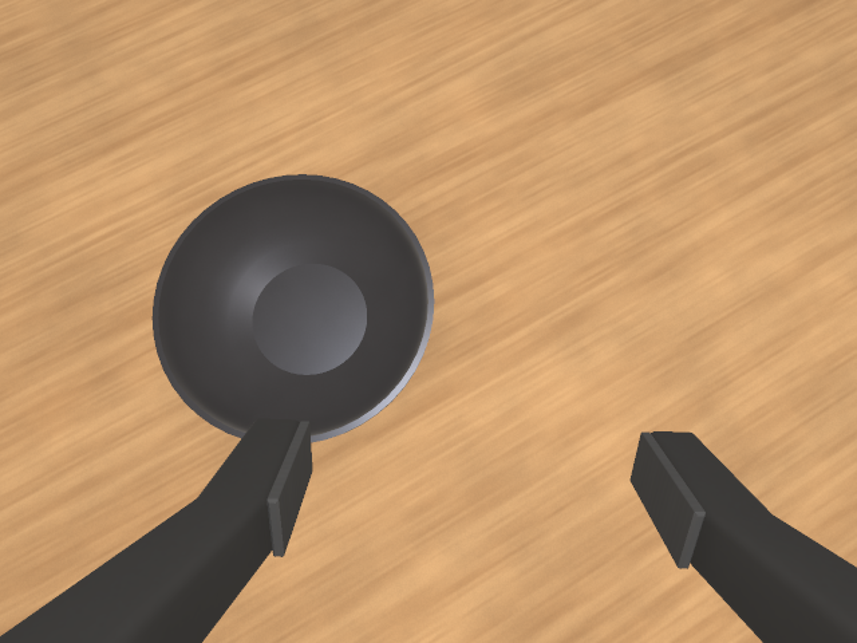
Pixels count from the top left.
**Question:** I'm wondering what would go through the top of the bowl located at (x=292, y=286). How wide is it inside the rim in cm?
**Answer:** Approx. 12.7 centimeters.

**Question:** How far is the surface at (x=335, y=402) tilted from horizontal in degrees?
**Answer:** Approx. 33 degrees.

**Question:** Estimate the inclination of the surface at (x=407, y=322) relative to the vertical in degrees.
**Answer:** Approx. 50 degrees.

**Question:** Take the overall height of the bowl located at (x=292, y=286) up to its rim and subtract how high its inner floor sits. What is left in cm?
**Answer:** Approx. 3.3 centimeters.

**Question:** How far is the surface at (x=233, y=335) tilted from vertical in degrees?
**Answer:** Approx. 66 degrees.

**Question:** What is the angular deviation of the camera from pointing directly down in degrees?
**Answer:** Approx. 14 degrees.

